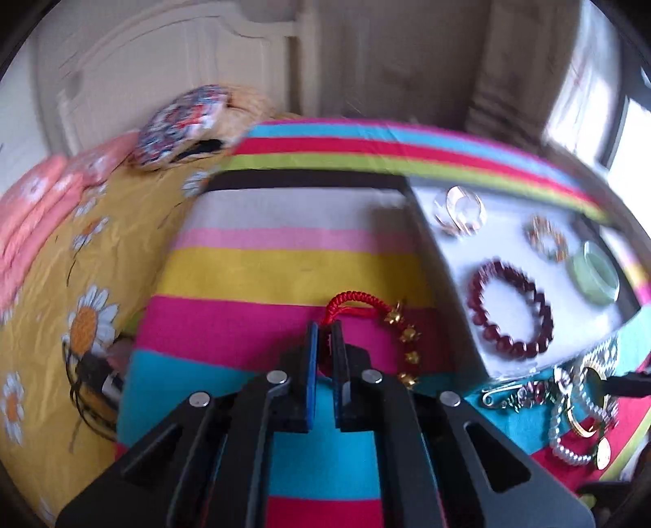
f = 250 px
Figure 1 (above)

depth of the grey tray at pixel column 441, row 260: 13.5 cm
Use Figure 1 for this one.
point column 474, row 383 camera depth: 9.3 cm
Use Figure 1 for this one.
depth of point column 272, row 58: 72.1 cm
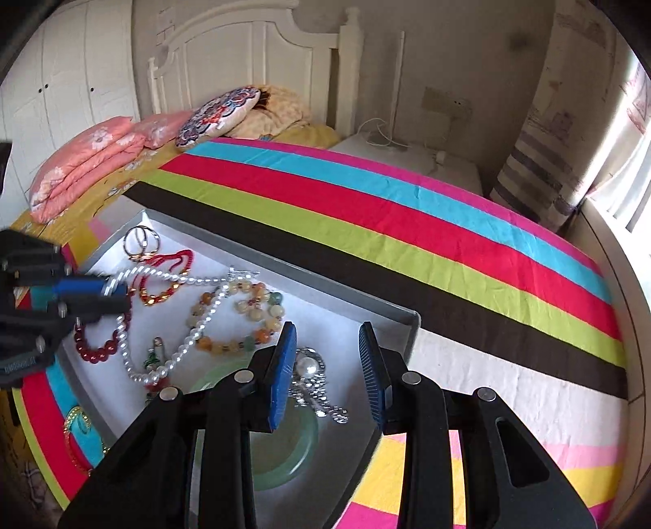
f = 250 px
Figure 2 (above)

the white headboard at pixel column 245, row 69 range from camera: 88.0 cm
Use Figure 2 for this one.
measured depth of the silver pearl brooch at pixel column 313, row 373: 12.7 cm
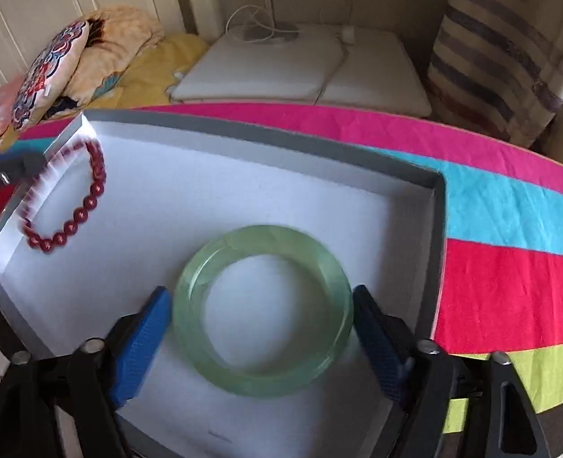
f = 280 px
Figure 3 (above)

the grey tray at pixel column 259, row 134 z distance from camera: 15.7 cm
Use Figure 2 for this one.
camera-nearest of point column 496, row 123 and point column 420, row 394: point column 420, row 394
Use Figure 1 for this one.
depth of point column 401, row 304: 15.1 cm
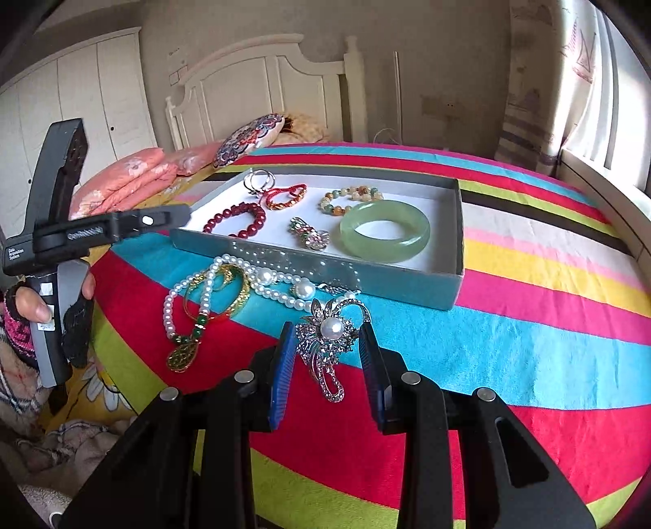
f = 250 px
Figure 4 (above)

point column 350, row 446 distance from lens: 10.1 cm
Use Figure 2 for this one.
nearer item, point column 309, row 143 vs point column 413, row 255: point column 413, row 255
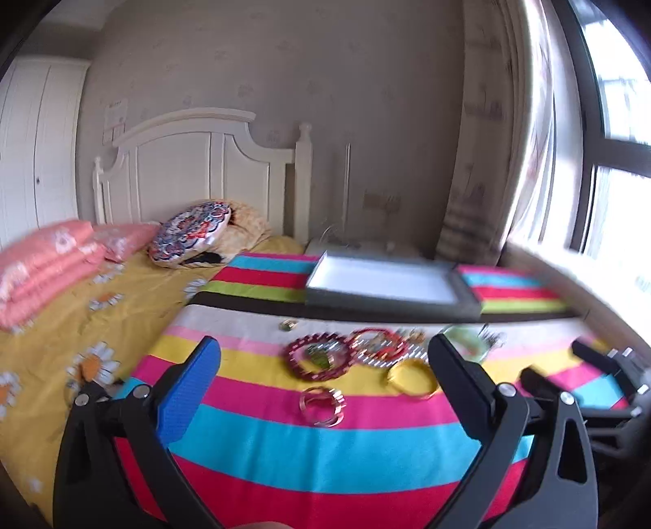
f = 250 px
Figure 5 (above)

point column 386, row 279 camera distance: 48.7 cm
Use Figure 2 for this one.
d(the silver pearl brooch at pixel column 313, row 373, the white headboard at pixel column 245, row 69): 132.6 cm
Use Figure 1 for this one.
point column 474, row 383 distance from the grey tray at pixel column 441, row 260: 7.2 cm
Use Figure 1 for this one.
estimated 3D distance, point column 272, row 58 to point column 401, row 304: 105.3 cm
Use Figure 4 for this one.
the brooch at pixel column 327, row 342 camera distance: 11.4 cm
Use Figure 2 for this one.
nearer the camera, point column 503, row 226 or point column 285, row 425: point column 285, row 425
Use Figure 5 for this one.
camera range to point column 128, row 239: 96.7 cm
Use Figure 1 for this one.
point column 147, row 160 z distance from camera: 56.7 cm
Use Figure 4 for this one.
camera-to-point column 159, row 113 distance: 149.9 cm
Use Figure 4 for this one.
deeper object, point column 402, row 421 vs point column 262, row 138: point column 262, row 138
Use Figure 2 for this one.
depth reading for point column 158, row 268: 19.9 cm
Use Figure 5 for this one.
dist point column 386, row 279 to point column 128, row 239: 121.1 cm
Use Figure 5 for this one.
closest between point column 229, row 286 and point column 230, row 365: point column 230, row 365
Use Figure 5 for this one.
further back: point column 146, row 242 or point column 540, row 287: point column 146, row 242
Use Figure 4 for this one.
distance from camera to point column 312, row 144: 56.1 cm
